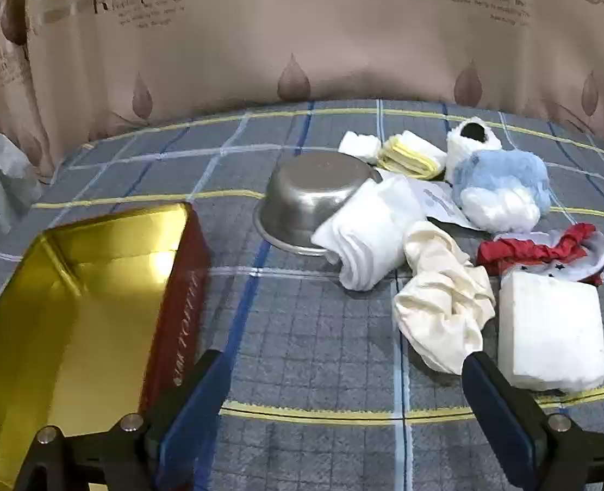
1. in the picture how much farther away point column 379, row 179 is than point column 371, row 382
about 4.5 inches
2. Between the steel bowl seen at column 307, row 204 and point column 502, row 6, what's the distance?
about 16.7 inches
3. what is distance of the steel bowl seen at column 307, row 204 to the camera
about 10.4 inches
4. delta depth point column 253, row 96 vs point column 471, row 147?
about 8.4 inches
5. Which has the lower depth value, point column 431, row 389 or point column 422, row 171?
point column 431, row 389
6. Please tell me the depth of point column 502, row 6 as seen from the camera.
about 12.7 inches
7. How far is point column 253, row 96 located from point column 422, row 171?
about 12.6 inches
8. If you measured straight from point column 431, row 389 to point column 379, row 179 with a ruler, what would you get?
about 7.4 inches
